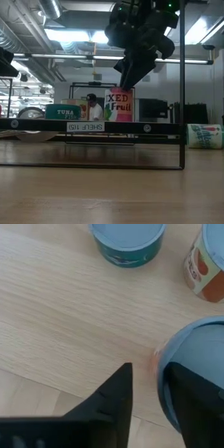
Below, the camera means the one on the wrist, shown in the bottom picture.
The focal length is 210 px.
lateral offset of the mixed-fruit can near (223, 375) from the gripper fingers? Right 3.3 cm.
